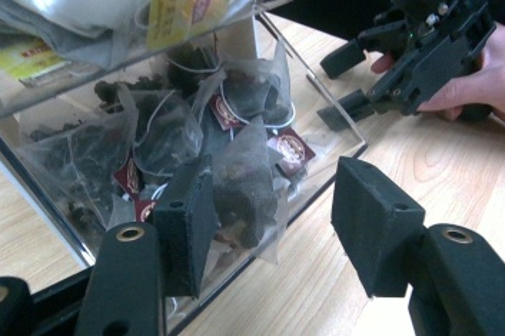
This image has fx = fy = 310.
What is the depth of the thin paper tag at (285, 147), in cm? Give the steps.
Physical size: about 2.1 cm
Edges: (275, 136), (303, 166)
Size in pixels = sqrt((303 - 275)^2 + (166 - 136)^2) = 41 px
Distance = focal length * physical size / size in pixels = 310 * 2.1 / 41 = 15.9 cm
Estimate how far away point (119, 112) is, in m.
0.133
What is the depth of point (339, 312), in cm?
17.2
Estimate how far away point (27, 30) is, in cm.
8.5
